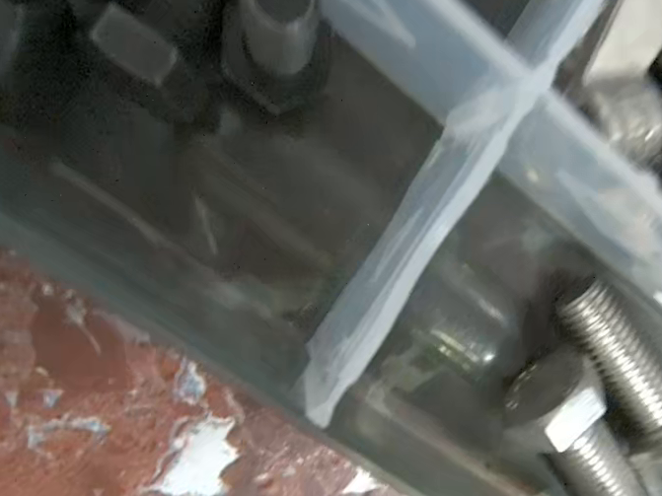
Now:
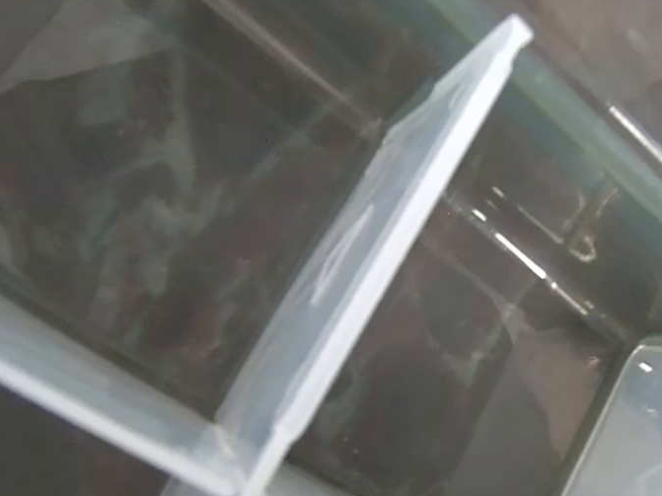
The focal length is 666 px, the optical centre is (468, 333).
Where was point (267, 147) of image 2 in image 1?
out of view
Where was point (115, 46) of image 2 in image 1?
out of view
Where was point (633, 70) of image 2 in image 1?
out of view
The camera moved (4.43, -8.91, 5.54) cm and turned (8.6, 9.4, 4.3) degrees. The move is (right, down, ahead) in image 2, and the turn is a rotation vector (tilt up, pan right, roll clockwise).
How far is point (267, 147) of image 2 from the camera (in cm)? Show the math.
Same point in image 1: out of view, so can't triangulate
Depth by eye: about 12.4 cm
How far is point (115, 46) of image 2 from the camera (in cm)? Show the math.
Same point in image 1: out of view, so can't triangulate
Depth by eye: about 11.3 cm
